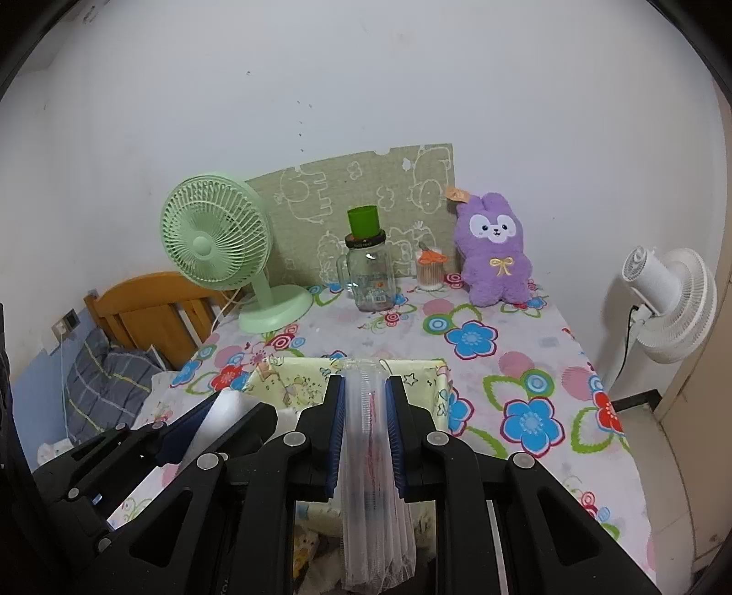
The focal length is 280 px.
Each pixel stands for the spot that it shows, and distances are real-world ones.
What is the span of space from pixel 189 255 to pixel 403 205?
1.386 feet

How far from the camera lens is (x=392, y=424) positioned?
9.3 cm

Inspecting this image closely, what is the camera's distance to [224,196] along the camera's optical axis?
1.189 feet

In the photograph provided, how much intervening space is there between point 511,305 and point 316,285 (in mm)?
441

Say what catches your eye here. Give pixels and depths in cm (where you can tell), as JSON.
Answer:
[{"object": "white fan", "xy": [668, 302]}, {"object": "sponge", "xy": [220, 421], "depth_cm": 13.0}]

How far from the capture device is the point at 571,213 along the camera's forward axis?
47.9 cm

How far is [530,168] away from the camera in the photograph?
0.452 meters

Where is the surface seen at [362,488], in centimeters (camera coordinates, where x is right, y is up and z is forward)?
(-0.1, -7.0, 9.7)

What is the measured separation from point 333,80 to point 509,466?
2.035ft

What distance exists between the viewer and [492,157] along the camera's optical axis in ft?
1.505

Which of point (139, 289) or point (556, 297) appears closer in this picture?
point (556, 297)

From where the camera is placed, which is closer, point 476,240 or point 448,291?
point 476,240

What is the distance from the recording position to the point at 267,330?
53.4 centimetres

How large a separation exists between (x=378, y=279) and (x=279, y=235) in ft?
0.940

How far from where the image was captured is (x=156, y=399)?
56.0cm

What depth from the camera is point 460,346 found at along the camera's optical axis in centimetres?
40.2

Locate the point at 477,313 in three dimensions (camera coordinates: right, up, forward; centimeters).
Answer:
(19.8, 0.1, 46.3)
